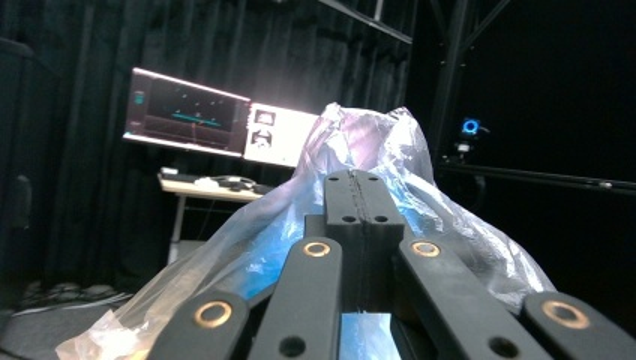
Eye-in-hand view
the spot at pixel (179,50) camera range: 5.8 feet
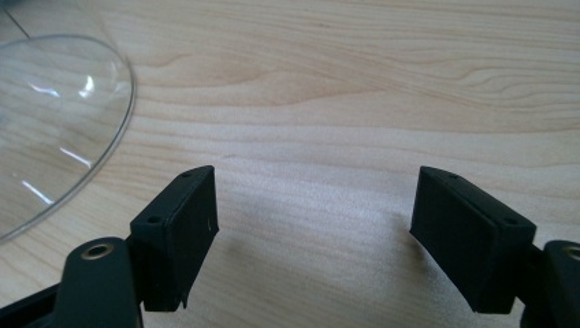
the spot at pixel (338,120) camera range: 0.4 feet
